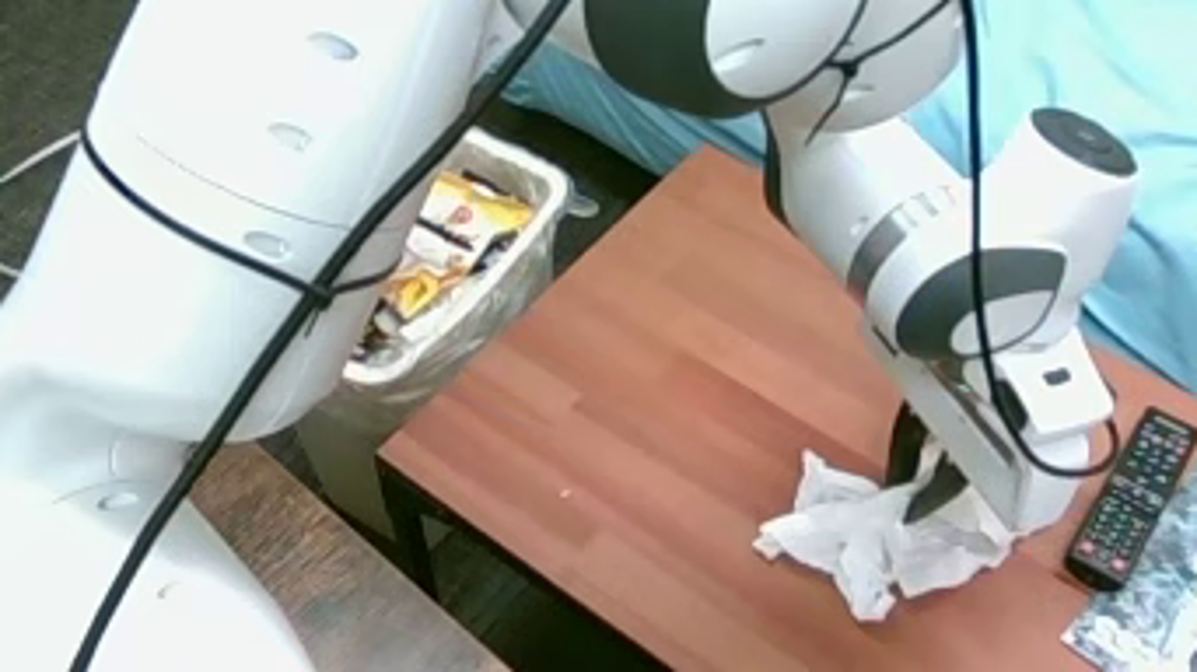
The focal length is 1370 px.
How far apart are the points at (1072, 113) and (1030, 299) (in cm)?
11.8
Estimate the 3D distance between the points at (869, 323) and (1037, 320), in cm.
21.4
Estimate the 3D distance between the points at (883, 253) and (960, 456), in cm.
21.9
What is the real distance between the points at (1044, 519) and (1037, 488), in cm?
3.7
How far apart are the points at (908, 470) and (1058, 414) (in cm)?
19.2
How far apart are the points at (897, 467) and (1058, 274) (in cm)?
27.5
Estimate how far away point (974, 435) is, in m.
0.90
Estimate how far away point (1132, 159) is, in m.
0.78
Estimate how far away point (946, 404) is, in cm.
91.9
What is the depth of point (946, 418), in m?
0.92
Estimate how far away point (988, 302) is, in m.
0.74
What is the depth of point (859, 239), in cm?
78.1
